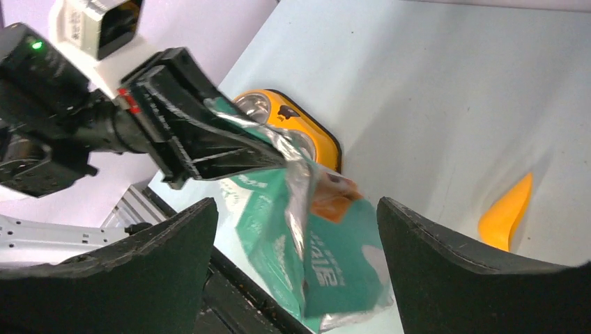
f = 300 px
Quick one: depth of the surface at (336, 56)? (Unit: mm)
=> The surface at (336, 56) sits about 714 mm away.
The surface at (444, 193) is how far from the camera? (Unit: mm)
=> 487 mm from the camera.
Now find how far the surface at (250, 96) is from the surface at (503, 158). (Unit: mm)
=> Looks like 529 mm.
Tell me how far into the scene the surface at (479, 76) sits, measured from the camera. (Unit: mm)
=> Maybe 542 mm.
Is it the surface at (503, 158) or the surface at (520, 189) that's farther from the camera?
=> The surface at (503, 158) lies farther out.
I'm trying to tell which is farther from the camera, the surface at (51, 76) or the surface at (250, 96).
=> The surface at (250, 96), by depth.
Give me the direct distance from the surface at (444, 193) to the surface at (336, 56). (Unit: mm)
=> I get 412 mm.
